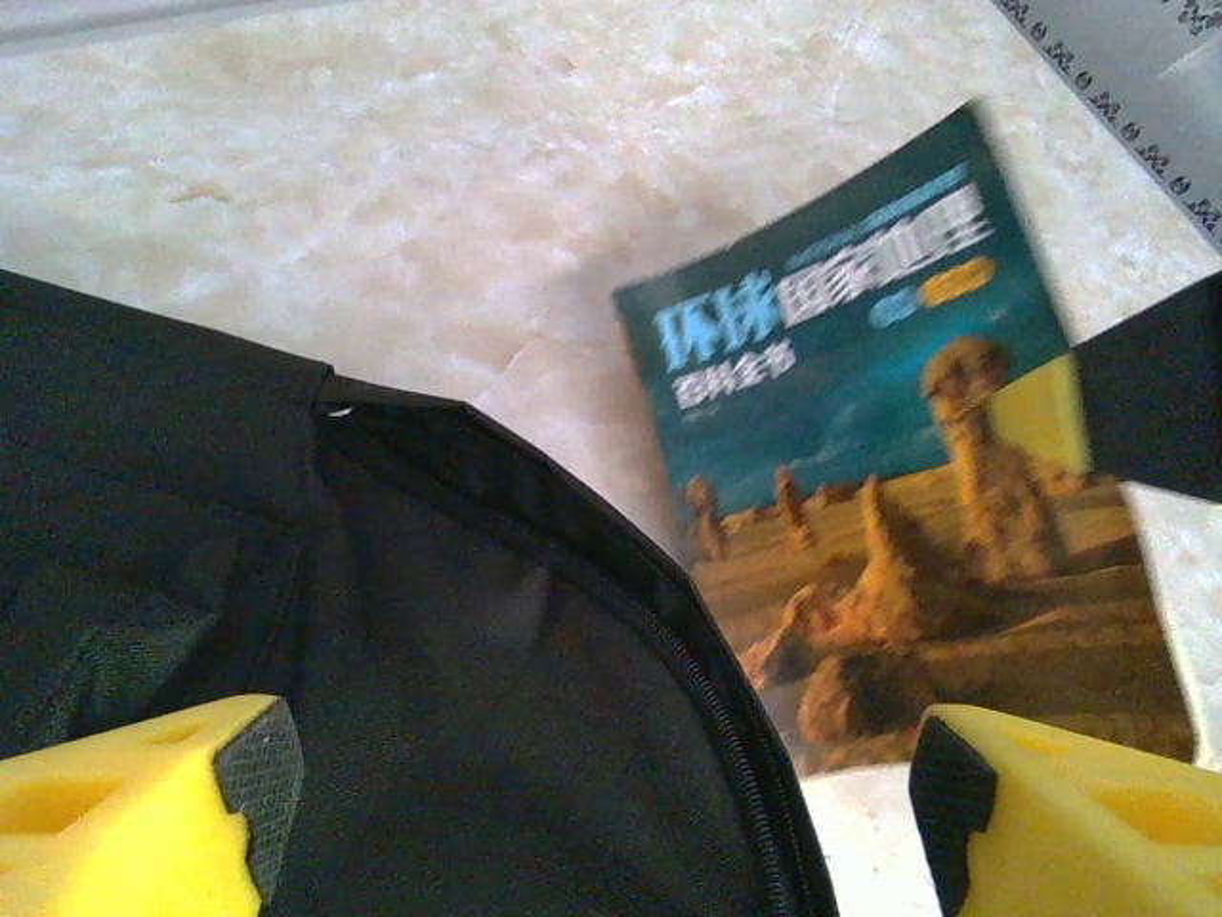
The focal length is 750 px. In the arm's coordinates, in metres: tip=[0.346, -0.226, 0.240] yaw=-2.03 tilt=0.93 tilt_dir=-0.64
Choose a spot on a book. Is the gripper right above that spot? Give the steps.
Book: pixel (913, 543)
Spot straight below the gripper: (496, 787)
Gap right in the picture ~ 0.148 m
Gap up in the picture ~ 0.084 m
Picture right, in the arm's axes = (cos(yaw), sin(yaw)) = (cos(-2.03), sin(-2.03)) = (-0.443, -0.896)
Picture up, in the arm's axes = (-sin(yaw), cos(yaw)) = (0.896, -0.443)
Move = gap right * picture right + gap up * picture up = 0.148 * (-0.443, -0.896) + 0.084 * (0.896, -0.443) = (0.010, -0.170) m
Goal = tip + move = (0.346, -0.226) + (0.010, -0.170) = (0.356, -0.396) m
Distance to move = sqrt(0.010**2 + (-0.170)**2) = 0.170 m
Lined up (within 0.02 m)? 0.170 >= 0.02, so no
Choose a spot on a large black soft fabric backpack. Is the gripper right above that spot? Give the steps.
Large black soft fabric backpack: pixel (531, 725)
Spot straight below the gripper: (496, 787)
Gap right in the picture ~ 0.009 m
Gap up in the picture ~ 0.017 m
Picture right, in the arm's axes = (cos(yaw), sin(yaw)) = (cos(-2.03), sin(-2.03)) = (-0.443, -0.896)
Picture up, in the arm's axes = (-sin(yaw), cos(yaw)) = (0.896, -0.443)
Move = gap right * picture right + gap up * picture up = 0.009 * (-0.443, -0.896) + 0.017 * (0.896, -0.443) = (0.011, -0.016) m
Goal = tip + move = (0.346, -0.226) + (0.011, -0.016) = (0.357, -0.242) m
Distance to move = sqrt(0.011**2 + (-0.016)**2) = 0.019 m
Lined up (within 0.02 m)? 0.019 < 0.02, so yes
